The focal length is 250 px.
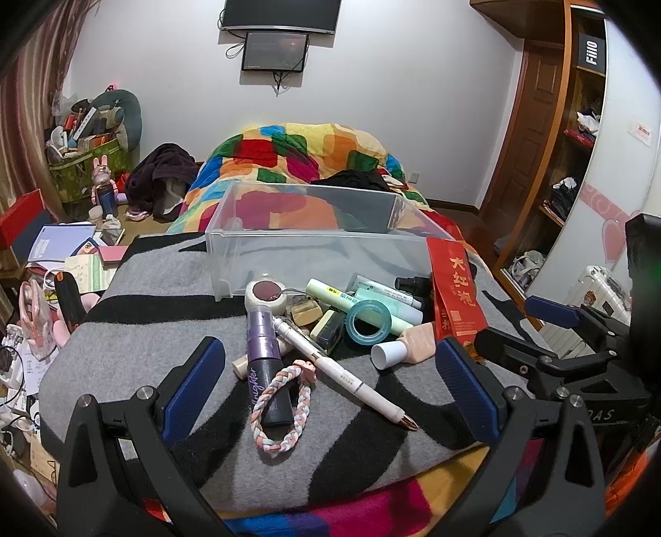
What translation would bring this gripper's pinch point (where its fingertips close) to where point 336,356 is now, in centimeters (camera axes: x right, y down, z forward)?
(0.5, 4.0, 7.1)

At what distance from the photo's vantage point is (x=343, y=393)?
0.565 ft

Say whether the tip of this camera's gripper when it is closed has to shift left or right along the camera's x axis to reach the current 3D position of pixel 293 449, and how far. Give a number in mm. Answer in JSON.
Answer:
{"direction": "left", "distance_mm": 23}

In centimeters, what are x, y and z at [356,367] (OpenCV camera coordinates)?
(2.1, 8.2, 19.5)

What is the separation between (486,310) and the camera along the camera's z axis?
284 millimetres

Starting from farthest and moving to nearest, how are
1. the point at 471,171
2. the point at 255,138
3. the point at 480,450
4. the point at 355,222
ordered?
1. the point at 471,171
2. the point at 255,138
3. the point at 355,222
4. the point at 480,450

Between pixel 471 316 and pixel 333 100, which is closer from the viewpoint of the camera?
pixel 471 316

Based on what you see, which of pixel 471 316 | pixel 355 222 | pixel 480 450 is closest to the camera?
pixel 480 450

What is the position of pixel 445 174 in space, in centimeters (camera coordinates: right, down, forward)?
(105.7, -85.4, 206.9)

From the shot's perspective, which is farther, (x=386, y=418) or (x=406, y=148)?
(x=406, y=148)

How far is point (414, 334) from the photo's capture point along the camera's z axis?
0.213 m

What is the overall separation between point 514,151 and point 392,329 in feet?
7.897

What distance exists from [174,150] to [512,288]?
77.10 inches

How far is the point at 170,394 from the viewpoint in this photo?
0.207 feet

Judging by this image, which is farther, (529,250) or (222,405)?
(529,250)

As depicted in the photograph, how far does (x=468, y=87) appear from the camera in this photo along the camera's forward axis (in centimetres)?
150.2

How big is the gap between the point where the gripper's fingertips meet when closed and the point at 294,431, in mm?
74

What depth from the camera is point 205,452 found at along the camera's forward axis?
11.3 cm

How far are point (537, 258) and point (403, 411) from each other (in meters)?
1.714

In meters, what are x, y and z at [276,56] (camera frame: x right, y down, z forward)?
(-0.343, -1.317, 1.161)

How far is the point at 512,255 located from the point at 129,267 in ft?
5.867

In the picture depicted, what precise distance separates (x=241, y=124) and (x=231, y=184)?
1537 millimetres

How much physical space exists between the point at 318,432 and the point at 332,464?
0.025 meters

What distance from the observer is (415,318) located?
236 mm

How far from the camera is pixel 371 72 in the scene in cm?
139.4

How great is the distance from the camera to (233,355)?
0.607 ft

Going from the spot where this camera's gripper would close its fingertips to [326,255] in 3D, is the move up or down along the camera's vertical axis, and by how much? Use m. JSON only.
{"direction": "up", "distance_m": 0.045}
